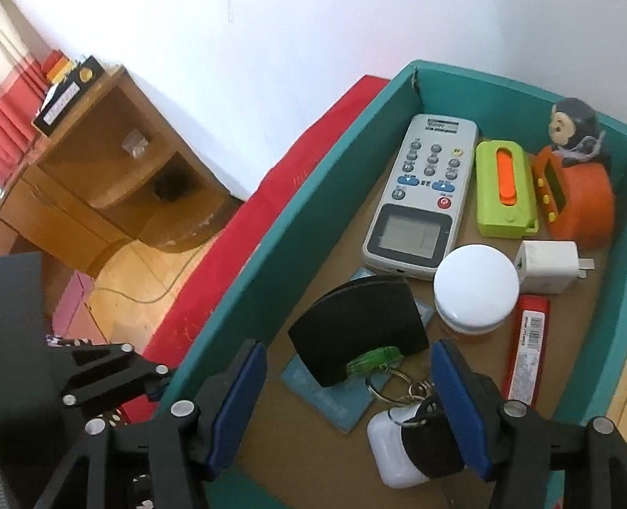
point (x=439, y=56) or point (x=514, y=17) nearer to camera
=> Pretty sure it's point (x=514, y=17).
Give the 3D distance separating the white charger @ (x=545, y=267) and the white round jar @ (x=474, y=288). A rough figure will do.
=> My estimate is 4cm.
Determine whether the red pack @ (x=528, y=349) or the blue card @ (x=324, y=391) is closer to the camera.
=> The red pack is nearer.
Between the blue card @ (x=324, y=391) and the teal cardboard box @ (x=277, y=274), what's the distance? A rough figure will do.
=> That's roughly 7cm.
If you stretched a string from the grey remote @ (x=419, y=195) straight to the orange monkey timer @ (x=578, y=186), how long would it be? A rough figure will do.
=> My estimate is 10cm.
